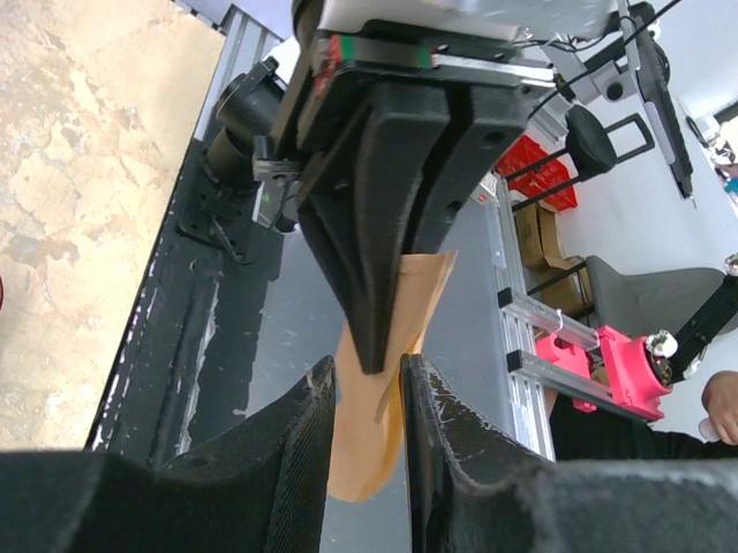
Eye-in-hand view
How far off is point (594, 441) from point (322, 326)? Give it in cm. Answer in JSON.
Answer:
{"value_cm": 68.8}
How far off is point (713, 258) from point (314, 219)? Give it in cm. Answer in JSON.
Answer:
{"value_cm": 257.9}
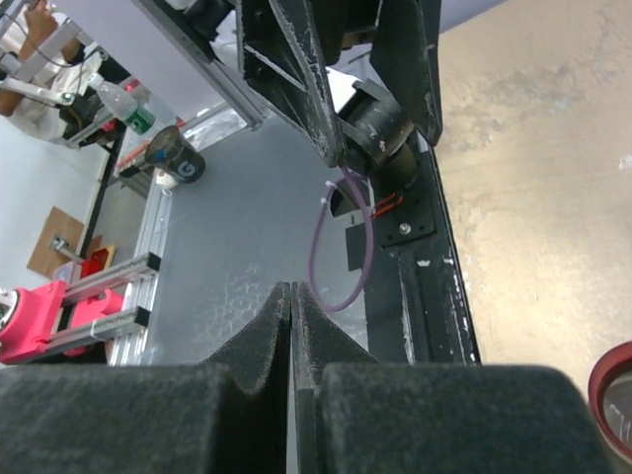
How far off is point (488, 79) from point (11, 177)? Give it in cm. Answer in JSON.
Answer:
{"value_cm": 268.6}
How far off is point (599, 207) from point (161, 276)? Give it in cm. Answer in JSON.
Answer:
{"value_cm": 64.9}
